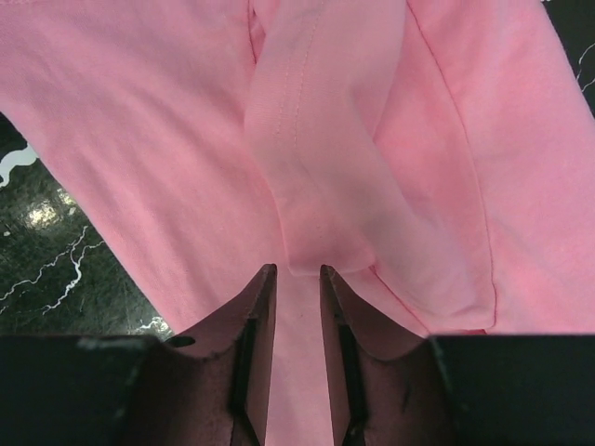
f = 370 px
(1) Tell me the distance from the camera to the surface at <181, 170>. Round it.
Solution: Approximately 16 cm.
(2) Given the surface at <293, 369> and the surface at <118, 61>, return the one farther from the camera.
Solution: The surface at <293, 369>.
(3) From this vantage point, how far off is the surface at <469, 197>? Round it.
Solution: Approximately 17 cm.
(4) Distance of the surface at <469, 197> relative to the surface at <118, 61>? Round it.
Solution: Approximately 17 cm.
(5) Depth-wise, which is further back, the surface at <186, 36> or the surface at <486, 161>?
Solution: The surface at <486, 161>.
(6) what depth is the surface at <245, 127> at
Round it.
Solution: Approximately 15 cm.
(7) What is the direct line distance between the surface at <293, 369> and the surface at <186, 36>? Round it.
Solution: Approximately 16 cm.
